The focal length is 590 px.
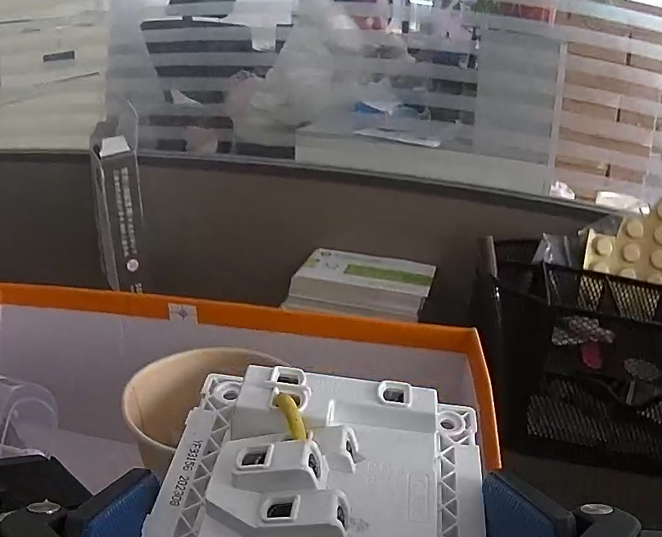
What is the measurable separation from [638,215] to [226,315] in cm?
28.2

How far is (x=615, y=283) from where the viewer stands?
35.7 cm

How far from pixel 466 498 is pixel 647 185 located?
333 mm

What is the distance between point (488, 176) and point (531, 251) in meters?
0.063

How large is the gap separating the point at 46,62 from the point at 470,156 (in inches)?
14.31

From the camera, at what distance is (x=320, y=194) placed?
43.6 cm

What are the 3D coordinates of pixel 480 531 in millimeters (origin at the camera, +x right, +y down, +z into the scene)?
(32, 54, 114)

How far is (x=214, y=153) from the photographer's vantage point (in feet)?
1.487

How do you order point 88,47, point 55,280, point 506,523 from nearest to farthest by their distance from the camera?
point 506,523
point 88,47
point 55,280

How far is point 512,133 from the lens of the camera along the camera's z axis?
0.389 meters

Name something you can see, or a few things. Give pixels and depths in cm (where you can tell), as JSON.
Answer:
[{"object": "black mesh organizer", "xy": [621, 380]}, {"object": "white wall socket module", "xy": [316, 493], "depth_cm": 11.1}]

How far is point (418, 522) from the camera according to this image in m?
0.111

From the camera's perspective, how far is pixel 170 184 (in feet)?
1.524

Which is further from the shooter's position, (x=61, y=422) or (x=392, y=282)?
(x=392, y=282)

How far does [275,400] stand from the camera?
0.423 feet

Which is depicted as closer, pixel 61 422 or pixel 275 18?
pixel 61 422

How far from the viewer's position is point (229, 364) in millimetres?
256

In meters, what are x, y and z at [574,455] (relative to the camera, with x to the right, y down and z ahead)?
(0.152, 0.113, 0.338)
